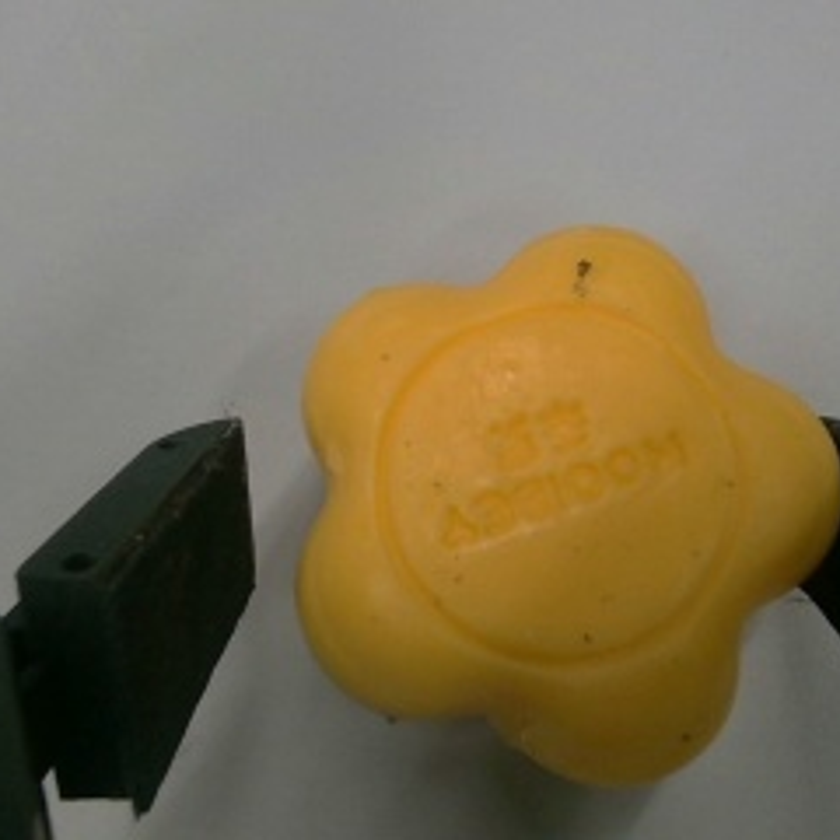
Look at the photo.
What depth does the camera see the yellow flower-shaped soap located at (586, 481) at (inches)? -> 3.2 in, roughly.
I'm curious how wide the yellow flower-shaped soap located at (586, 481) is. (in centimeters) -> About 5.7 cm, judging by the image.
